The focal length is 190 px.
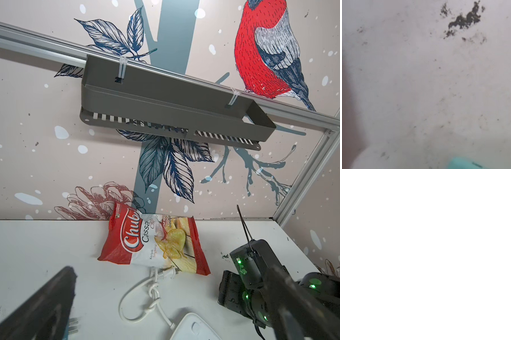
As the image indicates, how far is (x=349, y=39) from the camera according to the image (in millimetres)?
142

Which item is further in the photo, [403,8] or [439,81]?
[403,8]

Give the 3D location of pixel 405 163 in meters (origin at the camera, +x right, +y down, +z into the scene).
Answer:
(-0.010, 0.039, 0.110)

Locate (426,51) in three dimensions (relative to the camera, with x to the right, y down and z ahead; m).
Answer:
(0.001, -0.018, 0.124)

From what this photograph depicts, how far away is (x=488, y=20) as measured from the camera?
0.118 meters

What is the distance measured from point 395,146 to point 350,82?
0.044 metres

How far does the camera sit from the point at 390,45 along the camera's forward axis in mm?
133

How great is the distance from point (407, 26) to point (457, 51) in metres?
0.034

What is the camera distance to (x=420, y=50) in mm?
126

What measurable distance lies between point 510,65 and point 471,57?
0.91 inches

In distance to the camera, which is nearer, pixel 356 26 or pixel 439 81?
pixel 439 81

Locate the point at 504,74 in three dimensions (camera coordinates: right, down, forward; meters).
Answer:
(0.044, -0.006, 0.105)

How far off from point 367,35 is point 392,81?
3.3 cm

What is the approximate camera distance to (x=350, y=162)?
0.391 feet

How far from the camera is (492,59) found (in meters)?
0.110

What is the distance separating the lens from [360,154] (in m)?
0.119

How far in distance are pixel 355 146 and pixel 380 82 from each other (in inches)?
1.37

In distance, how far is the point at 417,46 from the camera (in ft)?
0.417

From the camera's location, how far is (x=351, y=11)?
147mm

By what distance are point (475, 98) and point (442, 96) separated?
0.74 inches
